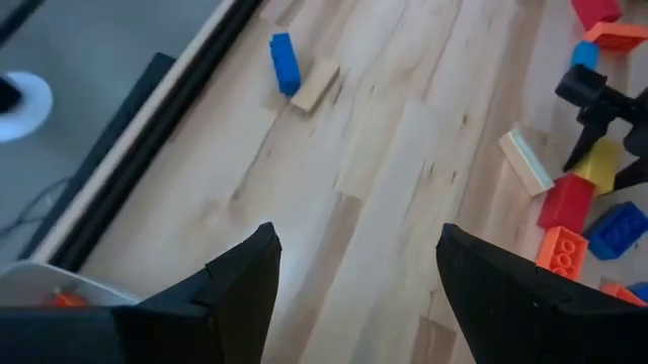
1. Going by the picture, should the orange brick at x=561, y=256 be shifted right or left to make it less off-centre?
left
2. If the photo is revealed on screen with an upward wipe, which of the orange brick at x=561, y=256 or the red block at x=568, y=201 shows up first?
the orange brick
3. With sorted(objs, key=lambda o: o.x), would the red block at x=568, y=201 appear after or before a detection at the image's centre column?
after
4. Relative to the red block at x=568, y=201, does the gripper go toward or away from it when sliding slightly right in the camera's view?
toward
